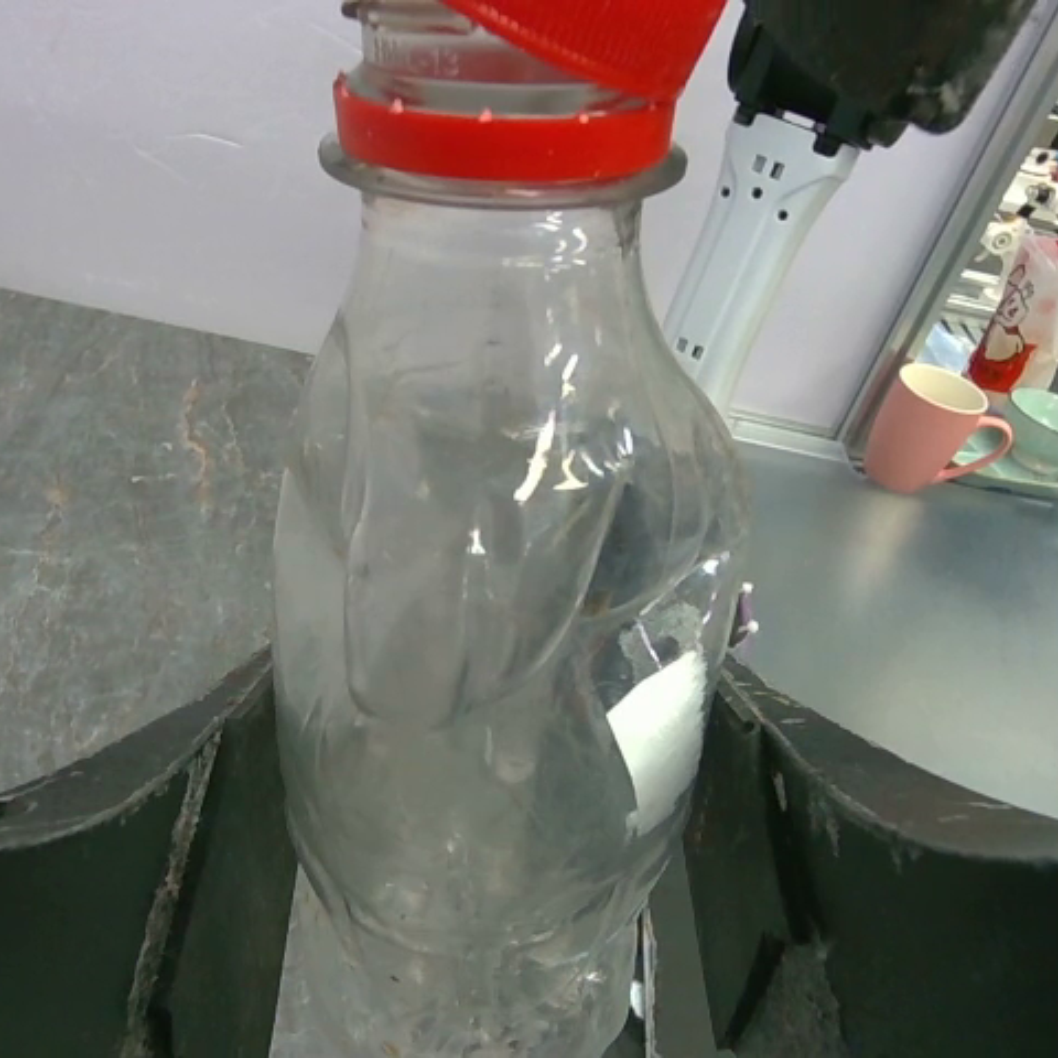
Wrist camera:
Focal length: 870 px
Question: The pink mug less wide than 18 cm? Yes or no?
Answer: yes

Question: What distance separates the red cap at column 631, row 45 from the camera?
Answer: ~7.1 cm

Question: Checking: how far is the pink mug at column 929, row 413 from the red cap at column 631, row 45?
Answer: ~80.1 cm

